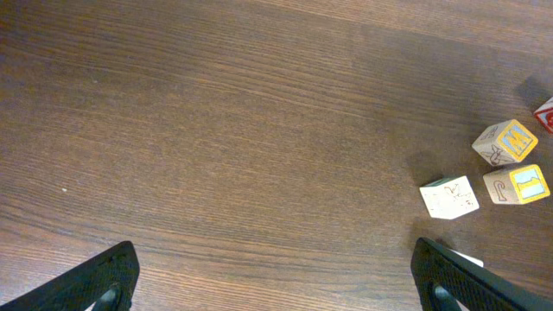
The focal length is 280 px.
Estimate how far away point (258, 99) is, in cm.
28.1
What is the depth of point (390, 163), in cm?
27.6
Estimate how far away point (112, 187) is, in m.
0.262
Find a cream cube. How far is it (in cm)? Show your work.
Position in the image: (448, 194)
Endpoints: (442, 179), (457, 217)
Size in pixels = sqrt((457 - 442)^2 + (217 - 179)^2) = 41 px
Actual size ≈ 3.4 cm
Depth = focal length * actual size / size in pixels = 280 * 3.4 / 41 = 23.2 cm
